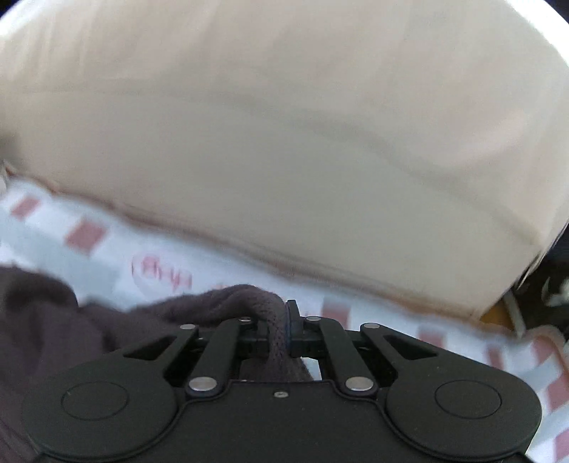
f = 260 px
Prompt: What depth does the camera see the spot at x=286, y=277 at? Tell me briefly.
Response: It's roughly 38.2 cm from the lens.

Prompt: What distance is the spot at x=370, y=110 from the camera at? Tell me briefly.
Response: Somewhere near 24.8 cm.

Prompt: Depth of the spot at x=401, y=170 from the viewer? Tell me briefly.
Response: The depth is 28.3 cm.

Prompt: nearer the camera? the spot at x=467, y=127 or the spot at x=455, y=262
Tell me briefly.
Response: The spot at x=467, y=127 is in front.

Prompt: Please report the distance between the lens and the spot at x=453, y=136. Tell me briefly.
Response: I'd say 23.7 cm.

Prompt: Is the gap between the camera and the spot at x=330, y=34 smaller than 40 cm? Yes or no?
Response: yes

